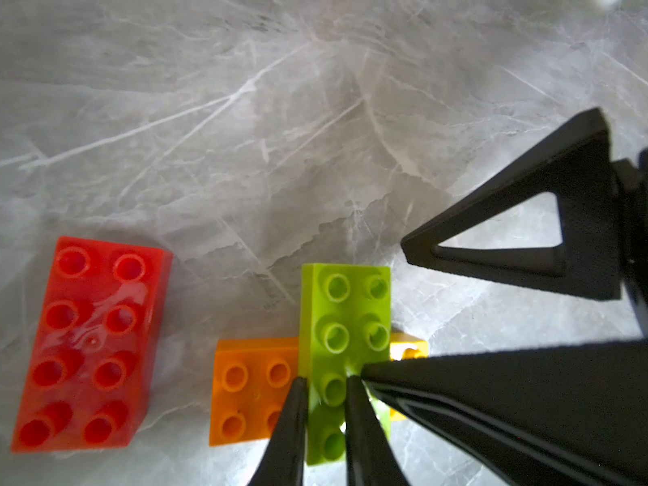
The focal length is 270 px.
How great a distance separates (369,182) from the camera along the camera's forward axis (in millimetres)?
151

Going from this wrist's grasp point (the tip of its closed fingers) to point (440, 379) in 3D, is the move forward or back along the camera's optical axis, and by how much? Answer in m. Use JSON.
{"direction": "back", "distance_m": 0.028}

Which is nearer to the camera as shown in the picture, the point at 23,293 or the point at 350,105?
the point at 23,293

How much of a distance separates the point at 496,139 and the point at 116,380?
0.234 meters

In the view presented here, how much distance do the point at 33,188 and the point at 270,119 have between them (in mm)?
99

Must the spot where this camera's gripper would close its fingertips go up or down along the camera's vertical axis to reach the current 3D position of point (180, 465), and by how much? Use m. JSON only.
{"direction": "down", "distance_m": 0.037}

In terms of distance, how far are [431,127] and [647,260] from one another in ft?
0.371

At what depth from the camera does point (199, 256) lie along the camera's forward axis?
0.122 m

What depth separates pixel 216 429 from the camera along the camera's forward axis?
0.101 metres

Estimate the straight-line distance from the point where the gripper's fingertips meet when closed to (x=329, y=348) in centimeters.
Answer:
1.6

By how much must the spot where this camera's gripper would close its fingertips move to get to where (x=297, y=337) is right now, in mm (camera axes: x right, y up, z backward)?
(-13, 8, -33)

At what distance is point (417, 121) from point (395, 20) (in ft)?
0.195

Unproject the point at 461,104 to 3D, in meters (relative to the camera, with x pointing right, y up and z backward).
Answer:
(0.089, 0.084, -0.176)

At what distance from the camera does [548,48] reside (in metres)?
0.208

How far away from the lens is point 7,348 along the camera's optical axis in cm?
10.1

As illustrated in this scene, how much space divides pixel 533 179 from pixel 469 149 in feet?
0.312

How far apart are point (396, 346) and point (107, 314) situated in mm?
112

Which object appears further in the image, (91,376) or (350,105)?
(350,105)

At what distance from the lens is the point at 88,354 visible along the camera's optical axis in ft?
0.301

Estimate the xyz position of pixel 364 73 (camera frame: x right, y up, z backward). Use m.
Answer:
(0.023, 0.091, -0.155)

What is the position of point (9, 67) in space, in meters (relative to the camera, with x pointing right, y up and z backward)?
(-0.123, 0.064, -0.106)

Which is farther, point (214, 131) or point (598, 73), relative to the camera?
point (598, 73)

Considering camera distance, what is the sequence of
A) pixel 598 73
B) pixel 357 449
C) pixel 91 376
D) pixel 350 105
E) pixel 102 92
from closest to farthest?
pixel 357 449 < pixel 91 376 < pixel 102 92 < pixel 350 105 < pixel 598 73

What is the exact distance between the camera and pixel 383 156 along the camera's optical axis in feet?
0.509

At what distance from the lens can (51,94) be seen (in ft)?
0.358

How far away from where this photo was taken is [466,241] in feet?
0.556

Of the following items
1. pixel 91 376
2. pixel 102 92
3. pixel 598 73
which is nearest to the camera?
pixel 91 376
